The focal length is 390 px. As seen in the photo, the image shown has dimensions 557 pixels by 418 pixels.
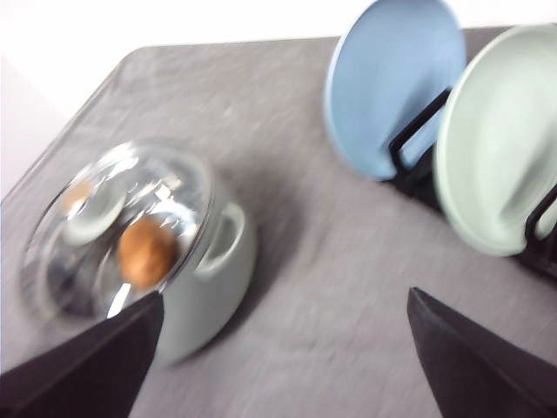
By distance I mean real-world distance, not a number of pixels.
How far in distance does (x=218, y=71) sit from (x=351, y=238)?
50.1 cm

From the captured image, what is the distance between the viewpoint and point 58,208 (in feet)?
1.61

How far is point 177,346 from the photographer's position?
1.372ft

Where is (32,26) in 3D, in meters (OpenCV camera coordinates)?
(-0.718, -0.514, 1.112)

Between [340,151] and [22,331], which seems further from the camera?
[22,331]

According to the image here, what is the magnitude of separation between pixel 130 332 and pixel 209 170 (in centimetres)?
35.6

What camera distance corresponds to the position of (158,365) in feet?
1.42

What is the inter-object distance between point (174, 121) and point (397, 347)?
57.7 centimetres

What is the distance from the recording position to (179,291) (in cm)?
37.9

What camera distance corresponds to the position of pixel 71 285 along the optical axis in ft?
1.58

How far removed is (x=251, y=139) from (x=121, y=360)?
0.58 meters

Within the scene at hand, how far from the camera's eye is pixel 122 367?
98 millimetres

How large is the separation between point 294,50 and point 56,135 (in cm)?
57.6

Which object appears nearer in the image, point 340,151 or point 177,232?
point 340,151

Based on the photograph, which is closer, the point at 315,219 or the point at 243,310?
the point at 243,310

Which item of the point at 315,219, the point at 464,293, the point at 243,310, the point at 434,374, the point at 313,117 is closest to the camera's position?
the point at 434,374

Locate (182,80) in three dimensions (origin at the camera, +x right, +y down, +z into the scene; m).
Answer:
(-0.219, -0.269, 0.835)

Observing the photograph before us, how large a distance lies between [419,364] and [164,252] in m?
0.30

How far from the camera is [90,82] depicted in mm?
981

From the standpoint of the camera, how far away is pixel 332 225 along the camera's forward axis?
504mm

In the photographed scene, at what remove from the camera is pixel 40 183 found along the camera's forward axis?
79.9 centimetres

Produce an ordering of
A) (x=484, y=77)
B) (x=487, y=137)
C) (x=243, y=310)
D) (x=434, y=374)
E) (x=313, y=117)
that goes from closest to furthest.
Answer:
(x=434, y=374) → (x=484, y=77) → (x=487, y=137) → (x=243, y=310) → (x=313, y=117)

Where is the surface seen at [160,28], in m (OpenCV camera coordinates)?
(-0.291, -0.417, 0.919)
